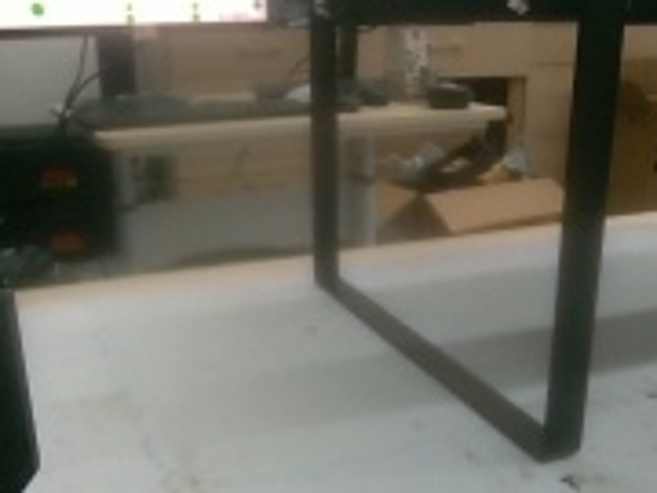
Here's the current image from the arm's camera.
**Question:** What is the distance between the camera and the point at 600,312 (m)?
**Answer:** 0.4 m

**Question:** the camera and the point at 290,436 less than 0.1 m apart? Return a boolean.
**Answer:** false

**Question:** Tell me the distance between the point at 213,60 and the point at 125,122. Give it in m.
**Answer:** 1.1 m

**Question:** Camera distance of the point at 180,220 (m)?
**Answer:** 1.7 m

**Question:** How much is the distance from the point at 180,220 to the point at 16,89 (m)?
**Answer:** 1.5 m

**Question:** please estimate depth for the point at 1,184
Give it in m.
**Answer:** 1.7 m

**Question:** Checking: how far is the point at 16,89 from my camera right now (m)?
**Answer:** 2.9 m

